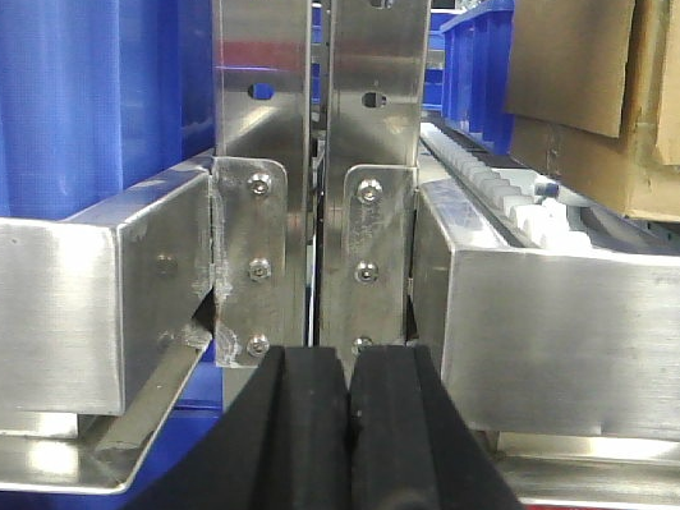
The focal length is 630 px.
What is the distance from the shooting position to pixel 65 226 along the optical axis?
0.661 ft

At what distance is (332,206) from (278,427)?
0.577 feet

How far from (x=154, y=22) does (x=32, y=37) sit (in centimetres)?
9.2

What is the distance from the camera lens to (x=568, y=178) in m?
0.460

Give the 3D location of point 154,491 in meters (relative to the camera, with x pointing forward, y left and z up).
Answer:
(0.073, 0.021, -0.026)

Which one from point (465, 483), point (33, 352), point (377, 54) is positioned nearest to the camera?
point (465, 483)

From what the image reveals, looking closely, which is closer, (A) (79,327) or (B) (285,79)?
(A) (79,327)

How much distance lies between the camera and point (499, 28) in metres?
0.697

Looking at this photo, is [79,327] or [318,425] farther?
[79,327]

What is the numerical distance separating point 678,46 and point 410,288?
18.5 centimetres

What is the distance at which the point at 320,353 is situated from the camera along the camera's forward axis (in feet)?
0.352

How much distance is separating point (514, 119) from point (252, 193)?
36.7cm

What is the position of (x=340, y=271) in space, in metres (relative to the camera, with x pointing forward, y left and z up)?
(0.284, 0.000, -0.007)

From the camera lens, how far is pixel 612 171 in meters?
0.373

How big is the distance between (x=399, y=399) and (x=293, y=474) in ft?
0.067

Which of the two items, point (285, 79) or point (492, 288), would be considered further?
point (285, 79)

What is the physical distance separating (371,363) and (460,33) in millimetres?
939

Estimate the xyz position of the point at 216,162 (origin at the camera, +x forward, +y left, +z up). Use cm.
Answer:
(30.3, 6.0, 4.5)

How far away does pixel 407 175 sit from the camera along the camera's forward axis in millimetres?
310

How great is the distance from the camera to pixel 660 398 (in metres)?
0.220

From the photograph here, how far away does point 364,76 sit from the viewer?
270mm

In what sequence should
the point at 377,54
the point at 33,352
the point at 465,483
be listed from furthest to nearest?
the point at 377,54 → the point at 33,352 → the point at 465,483

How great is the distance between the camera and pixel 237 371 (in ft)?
1.345
